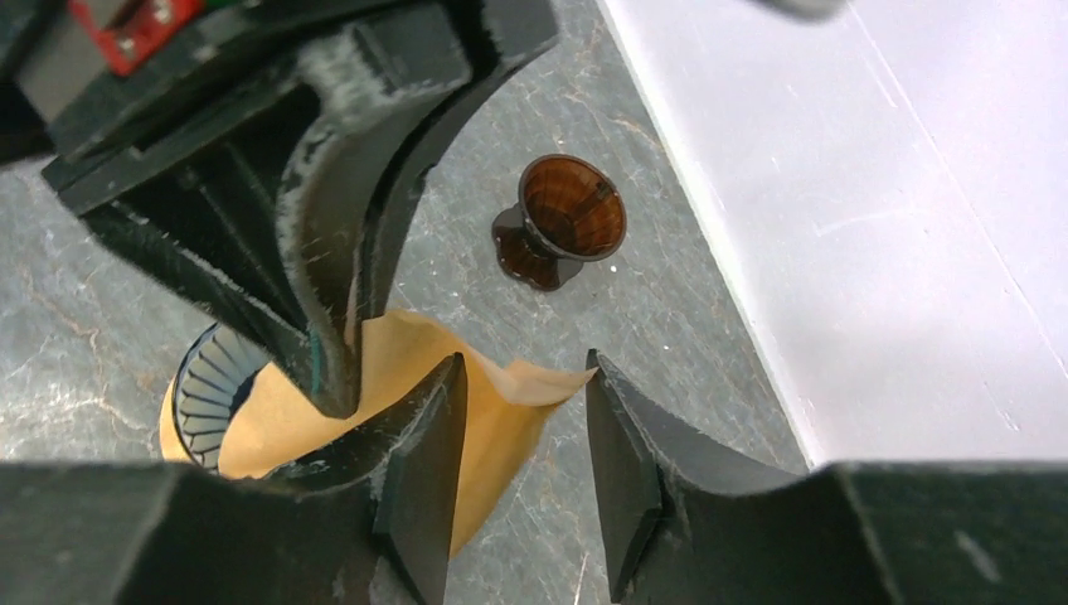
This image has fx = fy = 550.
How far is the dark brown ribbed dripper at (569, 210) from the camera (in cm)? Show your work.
True size ≈ 12.1 cm
Edge pixels: (527, 281), (595, 169)
Size in the image = √((595 − 527)² + (281 − 169)²) = 131 px
Distance from the camera = focal length × true size / size in the image = 550 × 12.1 / 131 = 50.8 cm
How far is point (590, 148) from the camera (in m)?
0.625
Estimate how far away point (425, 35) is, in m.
0.065
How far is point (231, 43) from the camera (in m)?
0.051
